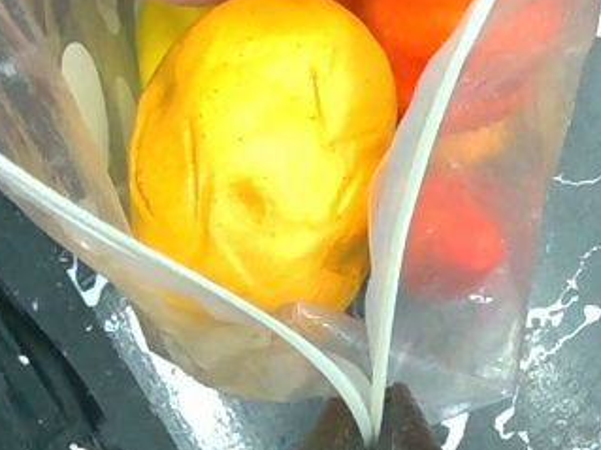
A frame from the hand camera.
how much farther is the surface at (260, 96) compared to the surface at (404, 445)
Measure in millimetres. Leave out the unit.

70

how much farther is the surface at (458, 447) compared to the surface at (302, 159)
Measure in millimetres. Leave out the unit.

151

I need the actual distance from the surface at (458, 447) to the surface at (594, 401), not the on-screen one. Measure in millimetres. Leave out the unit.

60

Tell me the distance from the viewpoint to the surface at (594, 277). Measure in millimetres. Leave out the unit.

331

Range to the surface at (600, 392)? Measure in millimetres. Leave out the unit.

328

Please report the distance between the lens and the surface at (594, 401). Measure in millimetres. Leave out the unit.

328

